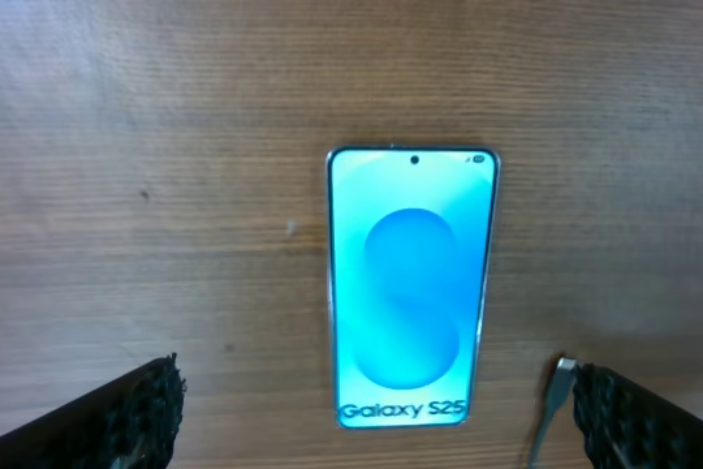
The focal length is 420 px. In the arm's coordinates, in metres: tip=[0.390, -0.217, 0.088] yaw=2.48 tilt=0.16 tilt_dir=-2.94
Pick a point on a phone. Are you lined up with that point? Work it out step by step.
Phone: at (410, 194)
Going straight down, the gripper lands at: (363, 242)
Offset right in the picture: about 0.020 m
Offset up in the picture: about 0.022 m
Picture right, in the arm's axes = (cos(yaw), sin(yaw)) = (cos(2.48), sin(2.48)) = (-0.789, 0.614)
Picture up, in the arm's axes = (-sin(yaw), cos(yaw)) = (-0.614, -0.789)
Move = offset right * picture right + offset up * picture up = 0.020 * (-0.789, 0.614) + 0.022 * (-0.614, -0.789) = (-0.029, -0.005) m
Target = tip + move = (0.390, -0.217) + (-0.029, -0.005) = (0.361, -0.222) m
Distance to move = sqrt((-0.029)^2 + (-0.005)^2) = 0.029 m
Lined up (within 0.02 m)? 0.029 >= 0.02, so no
